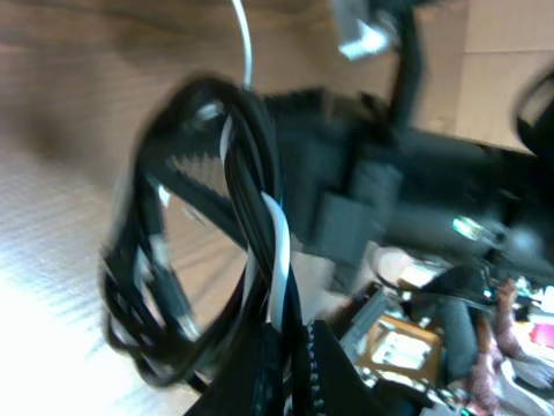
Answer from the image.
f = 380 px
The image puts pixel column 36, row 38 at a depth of twenty centimetres.
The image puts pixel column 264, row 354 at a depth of eight centimetres.
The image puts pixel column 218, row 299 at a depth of thirty-five centimetres.
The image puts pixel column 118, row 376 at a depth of twenty-eight centimetres.
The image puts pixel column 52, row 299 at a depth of twenty-four centimetres.
